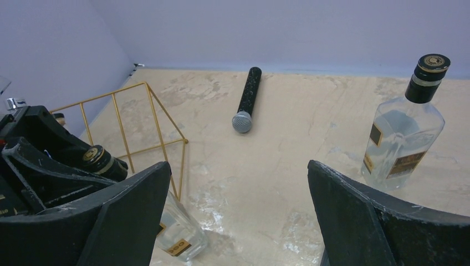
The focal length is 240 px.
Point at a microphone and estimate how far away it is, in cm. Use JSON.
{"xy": [242, 118], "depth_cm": 59.8}
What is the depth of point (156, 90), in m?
0.851
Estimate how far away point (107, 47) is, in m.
0.906
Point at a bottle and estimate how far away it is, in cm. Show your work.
Pixel: (408, 123)
Endpoints: (382, 103), (434, 139)
Size in the image = √((434 − 382)² + (139 − 103)²) = 63 px
Actual size ≈ 8.3 cm
Depth = focal length × actual size ÷ size in the image = 240 × 8.3 ÷ 63 = 31.6 cm
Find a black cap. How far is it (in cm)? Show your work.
Pixel: (433, 66)
Endpoints: (426, 81), (438, 53)
Size in the image = √((438 − 426)² + (81 − 53)²) = 30 px
Actual size ≈ 3.3 cm
Depth = focal length × actual size ÷ size in the image = 240 × 3.3 ÷ 30 = 26.4 cm
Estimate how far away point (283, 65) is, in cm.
74.9
